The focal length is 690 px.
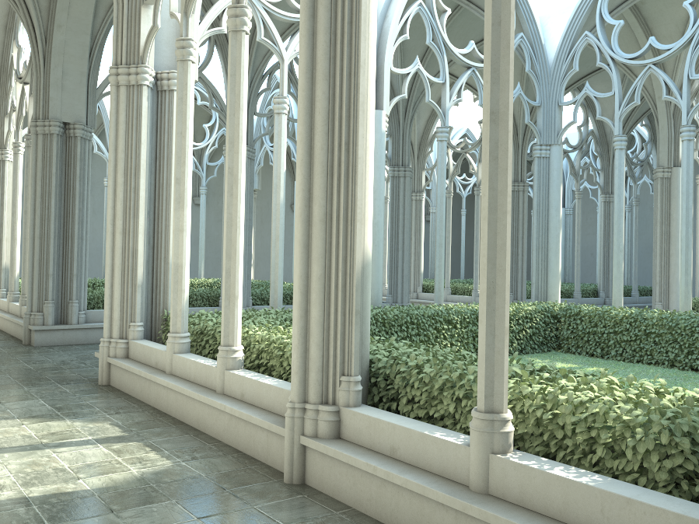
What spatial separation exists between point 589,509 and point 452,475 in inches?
36.9

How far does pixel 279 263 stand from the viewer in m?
10.3

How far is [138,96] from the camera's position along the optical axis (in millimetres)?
8786

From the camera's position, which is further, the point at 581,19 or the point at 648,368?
the point at 581,19

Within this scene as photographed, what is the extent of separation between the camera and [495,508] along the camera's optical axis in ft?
12.0

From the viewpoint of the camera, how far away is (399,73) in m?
11.6

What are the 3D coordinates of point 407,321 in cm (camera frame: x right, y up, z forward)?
(88, -89, 1039)

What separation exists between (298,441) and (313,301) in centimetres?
103

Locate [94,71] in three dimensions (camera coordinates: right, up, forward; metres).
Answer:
(-4.86, 3.62, 13.14)

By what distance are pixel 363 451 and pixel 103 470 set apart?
6.86ft

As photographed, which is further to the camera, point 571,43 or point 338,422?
point 571,43

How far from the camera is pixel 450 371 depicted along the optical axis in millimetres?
4830

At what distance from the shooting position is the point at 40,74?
12.5m

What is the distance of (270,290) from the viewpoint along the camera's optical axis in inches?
404

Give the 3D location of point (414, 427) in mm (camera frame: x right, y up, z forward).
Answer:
(412, -1058, 4411)

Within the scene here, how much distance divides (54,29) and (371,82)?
9.30 metres

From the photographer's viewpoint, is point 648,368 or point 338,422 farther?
point 648,368

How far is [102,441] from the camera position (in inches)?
241

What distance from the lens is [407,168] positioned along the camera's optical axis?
17.4 m

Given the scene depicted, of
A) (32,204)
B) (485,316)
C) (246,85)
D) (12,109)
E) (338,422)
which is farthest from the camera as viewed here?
(12,109)

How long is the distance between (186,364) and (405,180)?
11.2 m

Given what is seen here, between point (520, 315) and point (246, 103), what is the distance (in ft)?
22.9

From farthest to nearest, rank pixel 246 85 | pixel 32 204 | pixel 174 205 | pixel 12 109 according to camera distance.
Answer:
pixel 12 109
pixel 32 204
pixel 174 205
pixel 246 85
